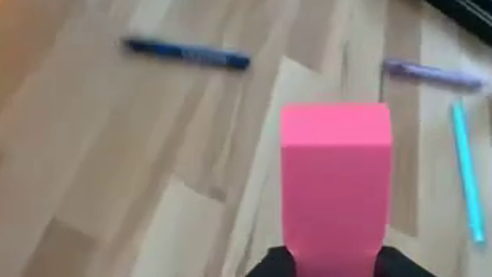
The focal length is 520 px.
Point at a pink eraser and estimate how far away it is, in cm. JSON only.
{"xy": [335, 136], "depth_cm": 9.4}
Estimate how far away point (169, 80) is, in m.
0.316
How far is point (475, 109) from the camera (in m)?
0.493
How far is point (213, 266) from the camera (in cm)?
27.4
